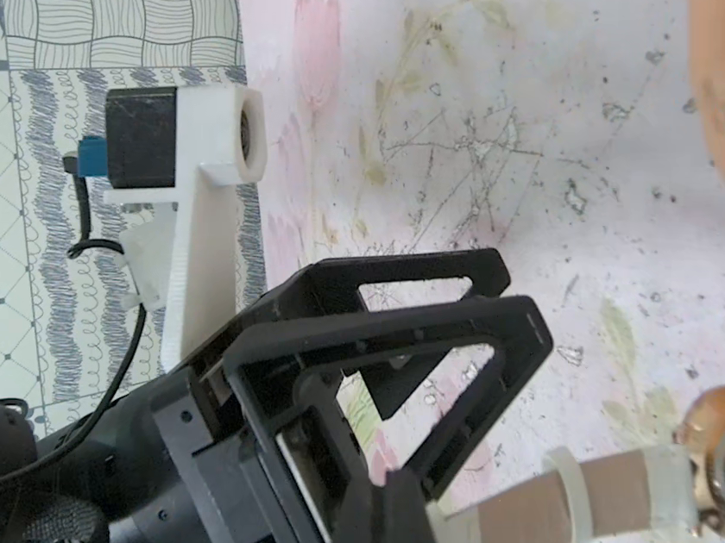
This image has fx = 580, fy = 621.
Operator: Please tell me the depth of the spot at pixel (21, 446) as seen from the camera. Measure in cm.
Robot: Roughly 18.6 centimetres
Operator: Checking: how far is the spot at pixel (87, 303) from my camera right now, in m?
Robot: Roughly 0.693 metres
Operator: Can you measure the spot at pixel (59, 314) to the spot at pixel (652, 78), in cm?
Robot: Roughly 67.2 centimetres
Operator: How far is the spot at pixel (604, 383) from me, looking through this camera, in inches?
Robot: Roughly 9.3 inches
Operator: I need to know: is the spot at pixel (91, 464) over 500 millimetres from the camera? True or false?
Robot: False
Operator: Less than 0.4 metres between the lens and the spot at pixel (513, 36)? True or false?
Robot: True
